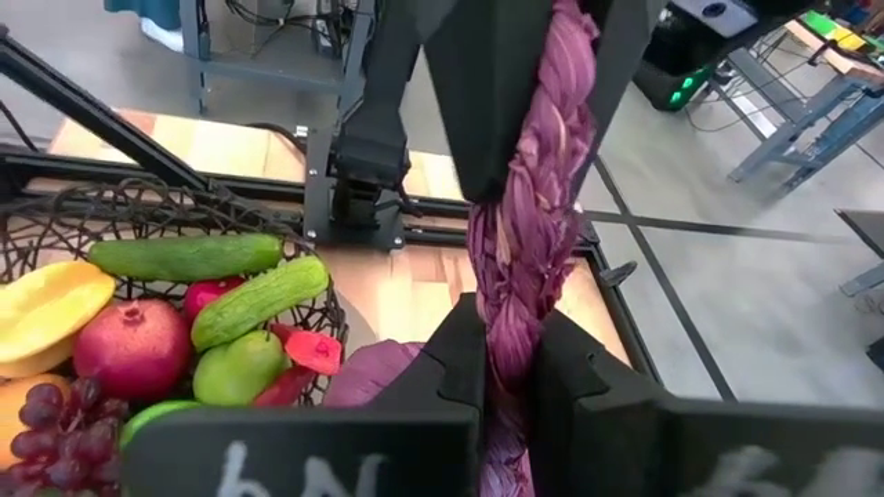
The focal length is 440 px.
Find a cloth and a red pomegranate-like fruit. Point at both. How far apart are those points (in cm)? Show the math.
Cloth: pixel (525, 249), depth ~ 7.9 cm
Red pomegranate-like fruit: pixel (134, 344), depth ~ 32.7 cm
Offset in the image plane ~ 25.5 cm
Depth offset = 32.7 - 7.9 = 24.8 cm
Total distance = sqrt(offset in the image plane**2 + depth offset**2) = sqrt(25.5**2 + 24.8**2) = 35.6 cm
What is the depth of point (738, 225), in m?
2.639
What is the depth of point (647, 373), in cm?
56.8
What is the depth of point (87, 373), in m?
0.315
